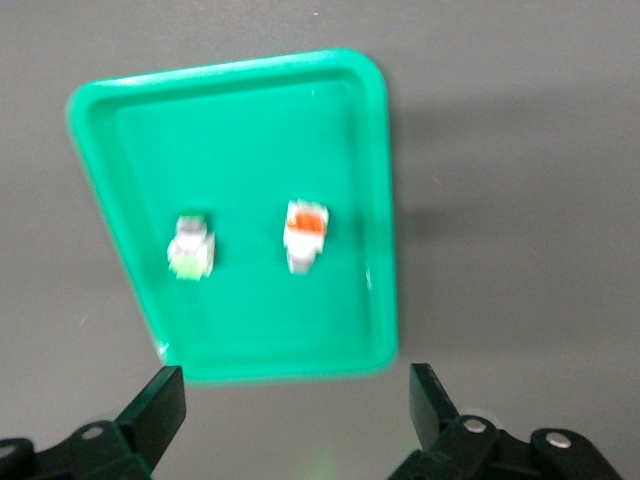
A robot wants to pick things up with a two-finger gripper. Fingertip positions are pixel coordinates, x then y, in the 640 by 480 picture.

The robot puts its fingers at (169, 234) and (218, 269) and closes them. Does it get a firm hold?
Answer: Yes

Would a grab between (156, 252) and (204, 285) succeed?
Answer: No

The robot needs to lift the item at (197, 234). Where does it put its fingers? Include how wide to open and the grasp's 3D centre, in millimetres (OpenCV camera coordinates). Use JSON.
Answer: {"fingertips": [[165, 238], [223, 242]], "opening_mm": 60, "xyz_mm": [-131, -4, 395]}

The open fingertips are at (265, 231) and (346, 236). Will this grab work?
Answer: Yes

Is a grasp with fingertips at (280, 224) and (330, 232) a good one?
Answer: Yes

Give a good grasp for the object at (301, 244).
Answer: [[276, 231], [333, 237]]

